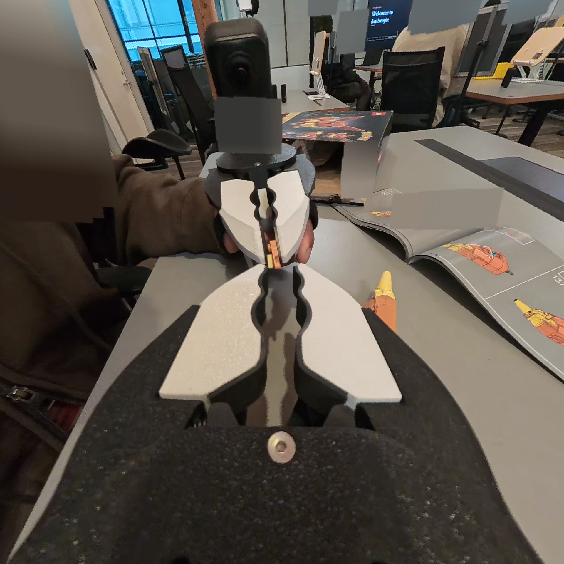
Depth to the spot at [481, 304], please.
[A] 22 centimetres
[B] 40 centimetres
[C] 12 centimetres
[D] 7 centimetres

A

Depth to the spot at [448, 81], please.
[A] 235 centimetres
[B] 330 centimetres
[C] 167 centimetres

C

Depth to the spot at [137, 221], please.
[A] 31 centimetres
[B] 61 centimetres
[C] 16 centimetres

A

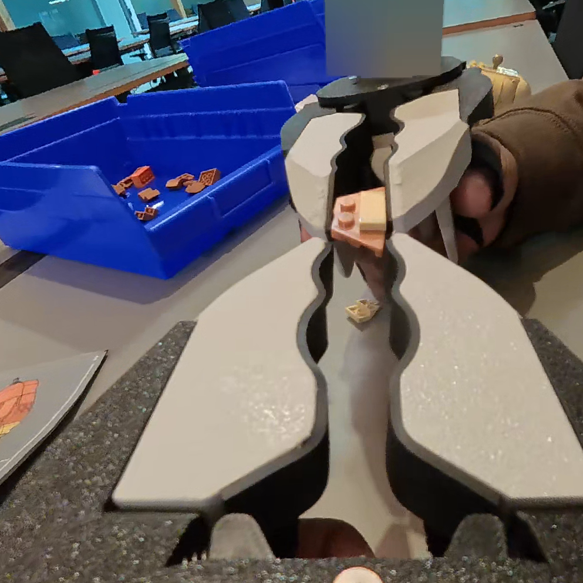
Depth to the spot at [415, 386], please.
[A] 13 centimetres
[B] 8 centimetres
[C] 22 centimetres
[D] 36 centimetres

B

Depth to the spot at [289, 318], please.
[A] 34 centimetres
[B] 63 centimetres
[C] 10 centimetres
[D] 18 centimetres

C

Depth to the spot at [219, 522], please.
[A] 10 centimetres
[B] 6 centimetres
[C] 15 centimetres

B

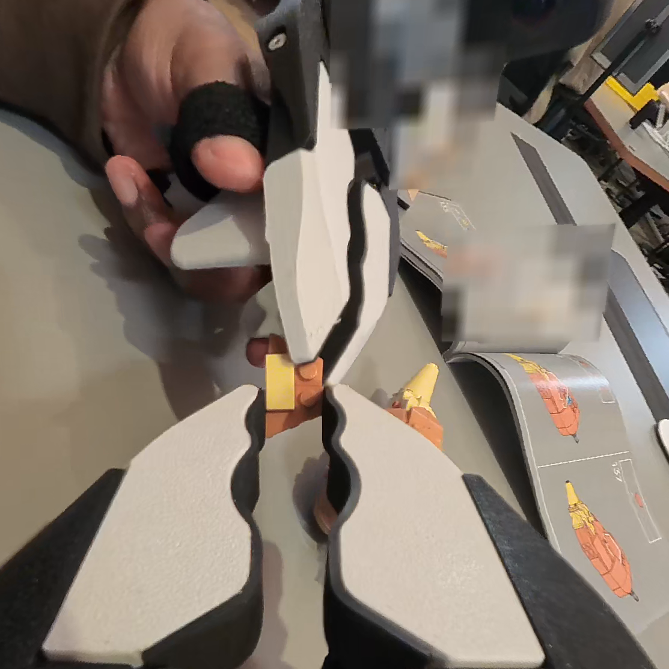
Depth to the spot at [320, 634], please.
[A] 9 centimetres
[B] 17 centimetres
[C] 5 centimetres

B

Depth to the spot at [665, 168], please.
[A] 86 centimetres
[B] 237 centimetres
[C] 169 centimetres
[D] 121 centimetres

B

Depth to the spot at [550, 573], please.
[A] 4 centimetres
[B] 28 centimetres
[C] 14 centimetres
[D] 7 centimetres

D

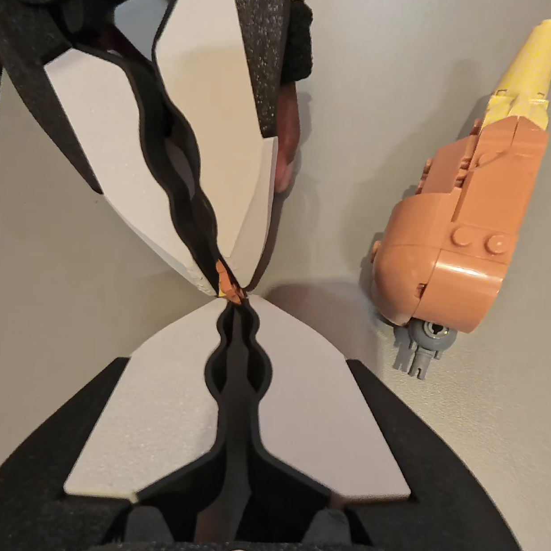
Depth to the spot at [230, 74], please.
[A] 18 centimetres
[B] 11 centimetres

B

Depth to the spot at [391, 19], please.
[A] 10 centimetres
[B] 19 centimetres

B

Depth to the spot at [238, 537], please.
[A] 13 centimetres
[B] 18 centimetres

A

